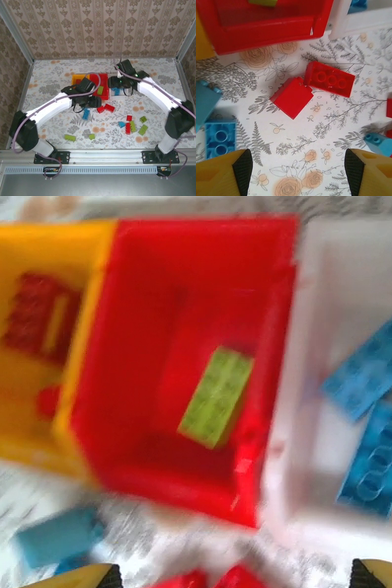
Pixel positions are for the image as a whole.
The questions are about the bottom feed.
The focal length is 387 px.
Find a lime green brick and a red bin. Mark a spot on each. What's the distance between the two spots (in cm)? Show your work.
Lime green brick: at (217, 395), depth ≈ 26.9 cm
Red bin: at (170, 462), depth ≈ 29.1 cm
Difference in the image plane ≈ 6.1 cm
Depth difference = 29.1 − 26.9 = 2.2 cm
Straight-line distance = √(difference in the image plane² + depth difference²) = √(6.1² + 2.2²) = 6.5 cm
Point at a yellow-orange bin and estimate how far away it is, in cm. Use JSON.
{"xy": [7, 427], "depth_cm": 32.3}
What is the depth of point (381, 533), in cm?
20.9
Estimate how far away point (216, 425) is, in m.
0.267
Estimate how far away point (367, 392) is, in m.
0.236
